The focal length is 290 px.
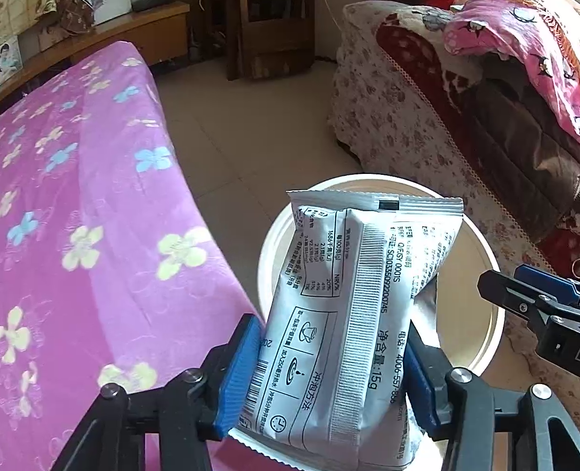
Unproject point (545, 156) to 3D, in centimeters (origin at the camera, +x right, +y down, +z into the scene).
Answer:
(40.0, -13.4, 31.2)

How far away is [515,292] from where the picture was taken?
0.120 m

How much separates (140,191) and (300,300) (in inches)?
6.25

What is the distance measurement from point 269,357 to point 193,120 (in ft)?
3.551

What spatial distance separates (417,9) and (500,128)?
1.099 feet

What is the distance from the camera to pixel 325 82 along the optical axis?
120.3 centimetres

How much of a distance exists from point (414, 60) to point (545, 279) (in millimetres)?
489

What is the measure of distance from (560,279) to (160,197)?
29.7cm

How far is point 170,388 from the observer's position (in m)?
0.069

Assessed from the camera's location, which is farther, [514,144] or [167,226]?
[514,144]

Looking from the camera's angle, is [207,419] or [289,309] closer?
[207,419]

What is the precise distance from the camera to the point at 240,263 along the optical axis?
0.670 meters

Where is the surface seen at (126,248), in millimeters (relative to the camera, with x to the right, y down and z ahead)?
(-109, 8, 169)

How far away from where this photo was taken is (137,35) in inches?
34.75

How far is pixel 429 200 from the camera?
0.123m

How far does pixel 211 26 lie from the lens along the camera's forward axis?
1178 mm

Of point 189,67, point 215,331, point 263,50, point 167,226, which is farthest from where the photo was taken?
point 189,67

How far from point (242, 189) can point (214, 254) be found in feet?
2.135

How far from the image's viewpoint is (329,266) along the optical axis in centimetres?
11.3

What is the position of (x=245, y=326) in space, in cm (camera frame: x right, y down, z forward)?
(-1.7, 3.3, 10.2)

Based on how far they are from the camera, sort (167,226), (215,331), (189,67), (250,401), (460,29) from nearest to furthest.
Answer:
(250,401) < (215,331) < (167,226) < (460,29) < (189,67)

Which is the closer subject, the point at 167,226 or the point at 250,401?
the point at 250,401

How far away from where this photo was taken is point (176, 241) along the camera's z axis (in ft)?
0.572
